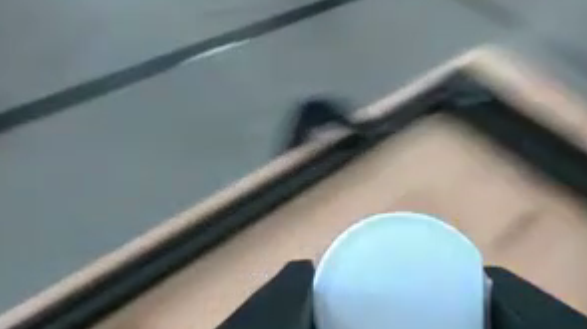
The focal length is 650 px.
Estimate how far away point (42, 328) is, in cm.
37.8
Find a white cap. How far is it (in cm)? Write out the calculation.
Location: (400, 292)
Opposite edges: (314, 307), (484, 307)
Span in pixels = 484 - 314 = 170 px
Physical span ≈ 2.4 cm
Depth = focal length · physical span / span in pixels = 650 · 2.4 / 170 = 9.2 cm
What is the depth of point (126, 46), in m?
2.12
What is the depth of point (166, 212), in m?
1.62
